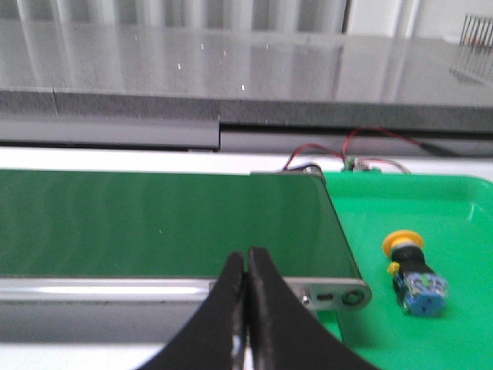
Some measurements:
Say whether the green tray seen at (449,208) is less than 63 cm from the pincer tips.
yes

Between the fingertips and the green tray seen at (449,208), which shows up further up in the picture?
the green tray seen at (449,208)

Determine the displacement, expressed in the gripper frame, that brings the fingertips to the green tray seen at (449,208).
right by 24.6 cm, down by 13.1 cm and forward by 32.9 cm

